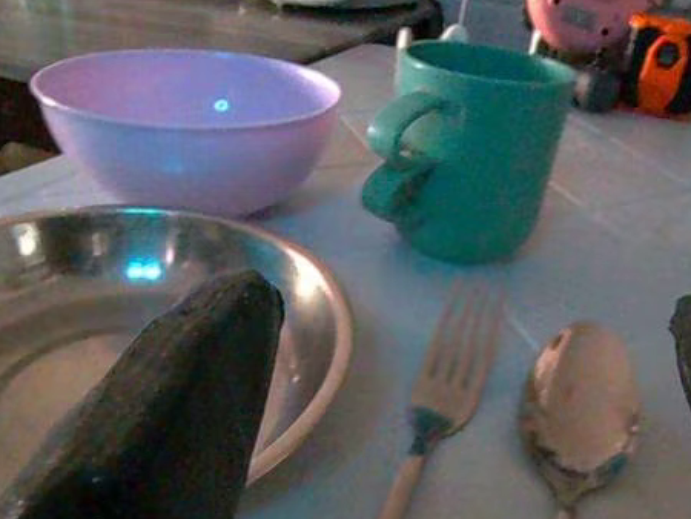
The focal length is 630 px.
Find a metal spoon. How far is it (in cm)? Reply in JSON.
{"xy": [581, 410], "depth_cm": 19.4}
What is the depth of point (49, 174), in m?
0.339
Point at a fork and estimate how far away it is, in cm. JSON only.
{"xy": [461, 352], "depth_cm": 23.5}
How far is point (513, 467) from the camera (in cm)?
19.1
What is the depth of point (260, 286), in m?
0.093
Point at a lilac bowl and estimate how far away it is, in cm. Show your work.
Pixel: (212, 132)
Endpoints: (42, 108), (325, 146)
Span in the image = sqrt((325 - 42)^2 + (146 - 108)^2) = 286 px
Physical span: about 11.7 cm
Distance = focal length * physical span / span in the image = 630 * 11.7 / 286 = 25.8 cm
